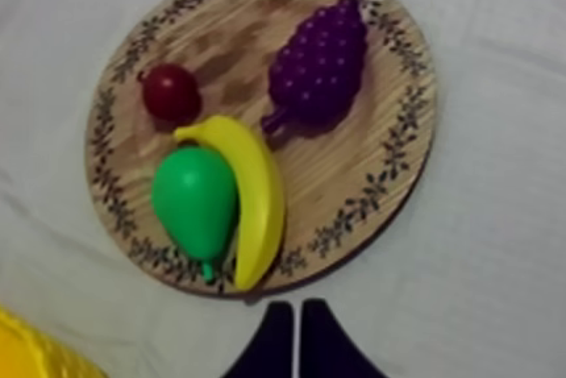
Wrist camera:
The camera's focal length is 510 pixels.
* **the small red fruit at x=170, y=92 physical width (cm):** 4.9
* **the small red fruit at x=170, y=92 depth from viewpoint (cm):** 41.6
